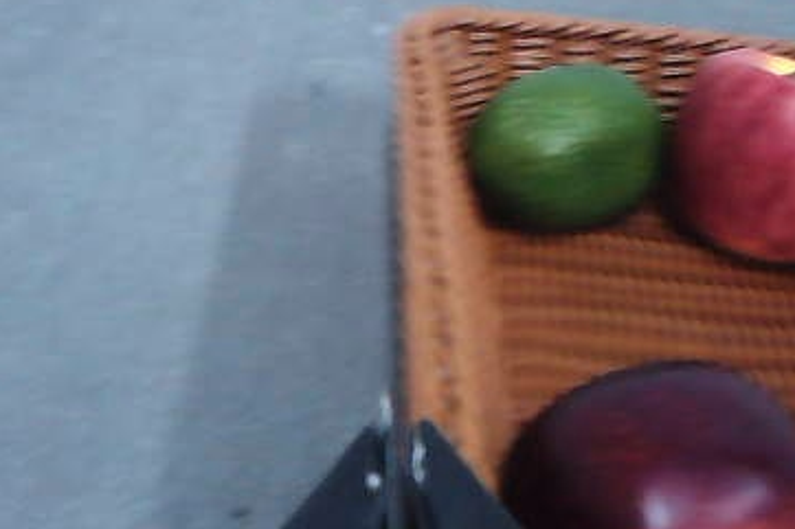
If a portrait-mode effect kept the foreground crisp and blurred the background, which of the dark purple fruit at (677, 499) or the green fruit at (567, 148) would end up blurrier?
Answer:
the green fruit
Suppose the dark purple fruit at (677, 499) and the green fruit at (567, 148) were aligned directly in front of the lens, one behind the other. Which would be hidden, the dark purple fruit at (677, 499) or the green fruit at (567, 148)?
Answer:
the green fruit
